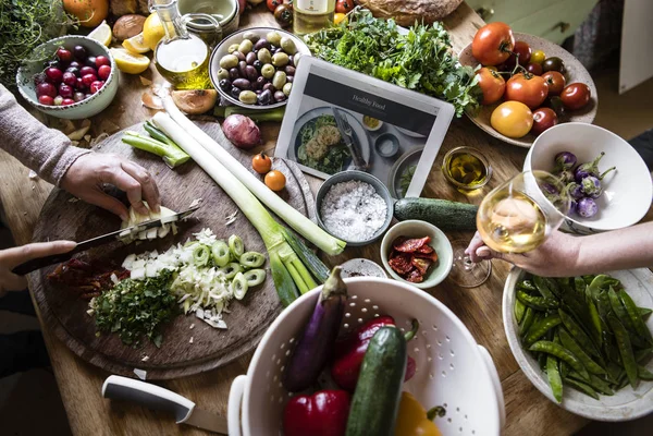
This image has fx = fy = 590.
**What is the longest dimension of the chef's knife at (99,241)?**
276 mm.

**Quick check: width of the plate of tomatoes?**
248 mm.

**Give me the direct distance from the leek at (256,215) to the chef's knife at (99,241).**
232 mm.

